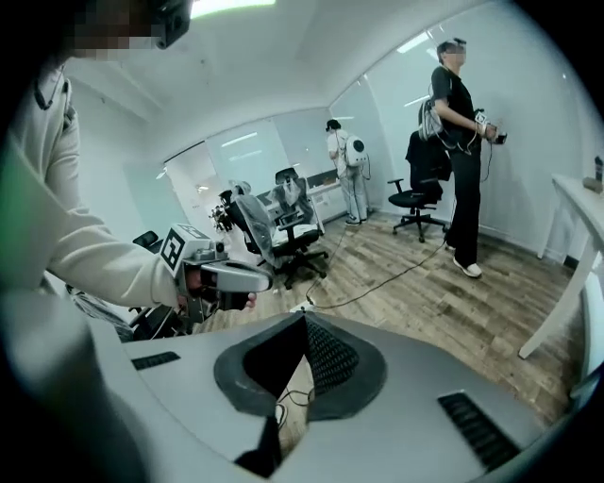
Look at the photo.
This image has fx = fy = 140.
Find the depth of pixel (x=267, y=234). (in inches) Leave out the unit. 48.3
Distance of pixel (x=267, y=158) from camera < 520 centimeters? Yes.
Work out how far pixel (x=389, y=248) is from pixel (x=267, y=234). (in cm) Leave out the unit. 124.1
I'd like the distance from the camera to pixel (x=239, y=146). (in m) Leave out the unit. 2.021
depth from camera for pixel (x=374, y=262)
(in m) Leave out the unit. 1.300
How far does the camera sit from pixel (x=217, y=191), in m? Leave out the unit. 2.214
